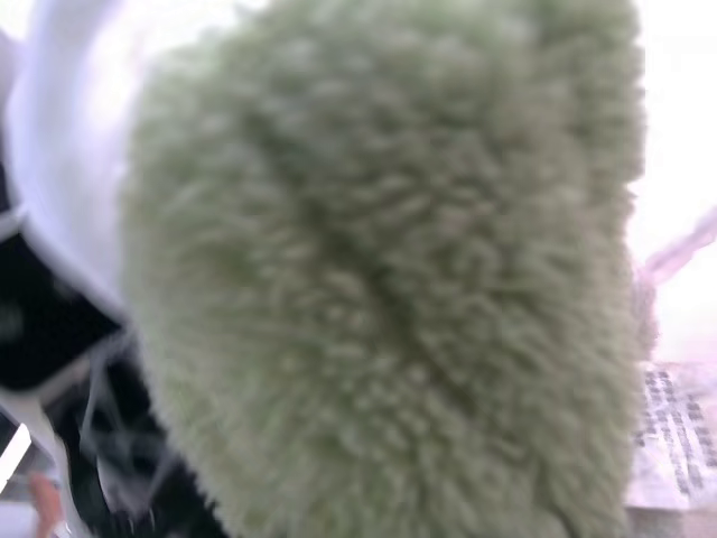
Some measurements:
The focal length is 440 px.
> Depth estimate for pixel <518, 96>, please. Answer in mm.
46 mm
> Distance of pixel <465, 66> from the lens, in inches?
1.8 in
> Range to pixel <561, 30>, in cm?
4.5 cm
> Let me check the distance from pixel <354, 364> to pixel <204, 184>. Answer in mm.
26 mm
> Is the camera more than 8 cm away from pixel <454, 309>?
no
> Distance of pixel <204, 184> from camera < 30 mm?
no
